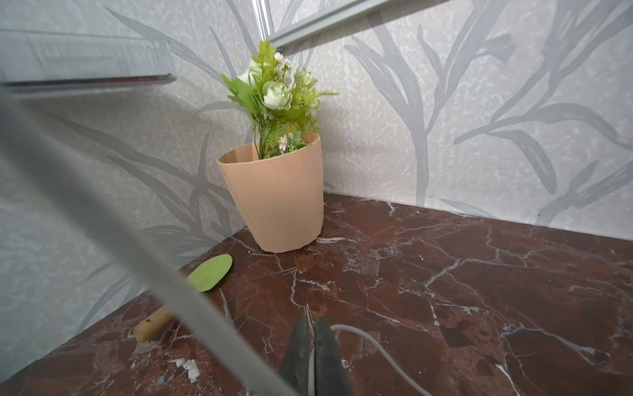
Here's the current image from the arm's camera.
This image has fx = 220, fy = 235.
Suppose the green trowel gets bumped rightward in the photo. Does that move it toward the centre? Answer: yes
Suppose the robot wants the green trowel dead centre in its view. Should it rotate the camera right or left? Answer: left
